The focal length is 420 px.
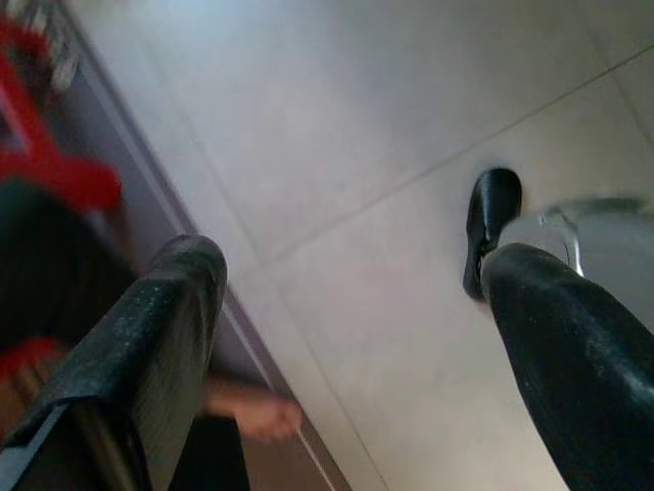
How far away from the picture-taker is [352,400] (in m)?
0.72

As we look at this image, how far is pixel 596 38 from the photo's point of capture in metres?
0.58

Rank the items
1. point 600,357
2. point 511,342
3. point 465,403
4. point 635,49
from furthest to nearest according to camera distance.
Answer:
1. point 465,403
2. point 635,49
3. point 511,342
4. point 600,357

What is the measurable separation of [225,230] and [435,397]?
1.489 feet

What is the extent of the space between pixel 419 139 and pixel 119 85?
20.12 inches

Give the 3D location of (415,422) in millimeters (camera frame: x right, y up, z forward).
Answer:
(148, -310, 712)

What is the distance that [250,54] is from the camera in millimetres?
658

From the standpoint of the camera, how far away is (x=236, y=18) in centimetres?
65.4

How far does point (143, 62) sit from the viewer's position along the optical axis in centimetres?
68.8

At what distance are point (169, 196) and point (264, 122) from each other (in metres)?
0.21

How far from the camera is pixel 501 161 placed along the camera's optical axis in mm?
629

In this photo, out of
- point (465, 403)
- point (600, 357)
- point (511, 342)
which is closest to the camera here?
point (600, 357)

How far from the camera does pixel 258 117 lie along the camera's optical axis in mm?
672

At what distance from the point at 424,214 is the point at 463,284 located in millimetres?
125

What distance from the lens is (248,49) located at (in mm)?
658

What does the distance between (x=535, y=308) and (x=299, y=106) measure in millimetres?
630

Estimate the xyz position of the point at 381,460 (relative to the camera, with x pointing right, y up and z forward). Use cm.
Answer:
(9.2, -38.5, 73.1)

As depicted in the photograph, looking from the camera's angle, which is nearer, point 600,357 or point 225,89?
point 600,357

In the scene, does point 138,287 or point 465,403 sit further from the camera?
point 465,403

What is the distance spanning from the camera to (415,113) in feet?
2.08

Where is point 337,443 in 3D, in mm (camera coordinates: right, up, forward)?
(15, -357, 738)

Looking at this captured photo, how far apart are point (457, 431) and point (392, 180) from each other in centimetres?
44.0
